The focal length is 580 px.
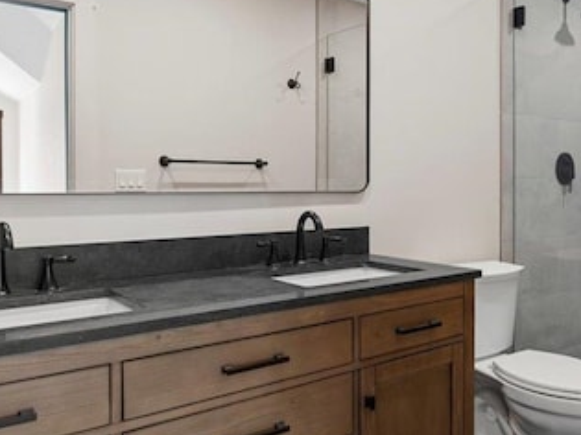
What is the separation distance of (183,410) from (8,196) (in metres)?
0.78

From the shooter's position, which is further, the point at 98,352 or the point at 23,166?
the point at 23,166

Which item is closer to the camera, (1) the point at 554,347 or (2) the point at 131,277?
(2) the point at 131,277

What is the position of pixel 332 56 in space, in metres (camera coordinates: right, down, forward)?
(0.17, -0.63, 2.23)

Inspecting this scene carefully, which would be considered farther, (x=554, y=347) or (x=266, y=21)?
(x=554, y=347)

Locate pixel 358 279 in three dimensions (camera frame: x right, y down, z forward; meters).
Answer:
(0.23, 0.20, 1.90)

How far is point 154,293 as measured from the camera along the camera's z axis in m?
1.63

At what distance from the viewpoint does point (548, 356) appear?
2289 millimetres

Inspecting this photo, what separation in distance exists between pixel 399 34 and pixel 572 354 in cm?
186

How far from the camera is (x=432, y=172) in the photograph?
98.5 inches

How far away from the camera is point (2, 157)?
1676 millimetres

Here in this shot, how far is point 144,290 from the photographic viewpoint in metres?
1.70

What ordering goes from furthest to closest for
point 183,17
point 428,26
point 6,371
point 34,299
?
1. point 428,26
2. point 183,17
3. point 34,299
4. point 6,371

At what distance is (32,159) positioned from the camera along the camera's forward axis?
1.72 metres

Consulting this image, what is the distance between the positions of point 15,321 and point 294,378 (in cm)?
69

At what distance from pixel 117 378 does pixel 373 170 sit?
1.36 m

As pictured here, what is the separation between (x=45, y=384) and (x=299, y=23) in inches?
58.4

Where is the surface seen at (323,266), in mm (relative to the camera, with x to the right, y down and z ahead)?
(128, 172, 2091)

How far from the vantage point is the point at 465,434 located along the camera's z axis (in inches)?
73.0

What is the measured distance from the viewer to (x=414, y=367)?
1.71 m

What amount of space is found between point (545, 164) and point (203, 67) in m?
1.82

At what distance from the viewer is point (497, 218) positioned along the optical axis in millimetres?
2758

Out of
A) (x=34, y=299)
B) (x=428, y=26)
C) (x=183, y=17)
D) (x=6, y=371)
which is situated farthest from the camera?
(x=428, y=26)
